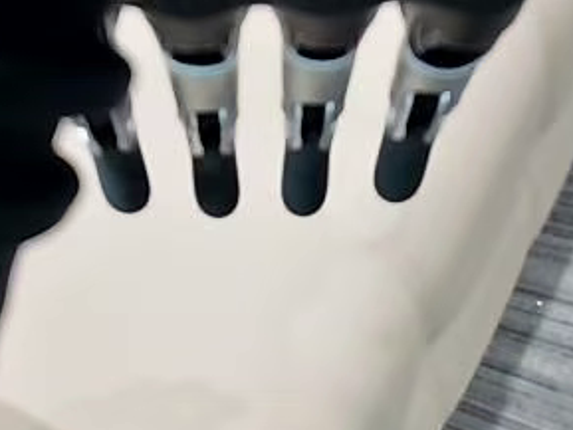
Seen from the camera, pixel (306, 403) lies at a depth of 271 millimeters.
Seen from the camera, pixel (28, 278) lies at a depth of 324 millimeters.
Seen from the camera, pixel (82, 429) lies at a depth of 267 millimeters.
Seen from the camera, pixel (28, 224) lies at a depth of 61 millimeters.
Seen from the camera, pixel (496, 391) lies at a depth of 610 millimeters.
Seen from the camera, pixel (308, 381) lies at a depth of 277 millimeters.
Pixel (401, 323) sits 307 millimeters from the camera.
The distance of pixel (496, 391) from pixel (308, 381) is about 401 millimeters.
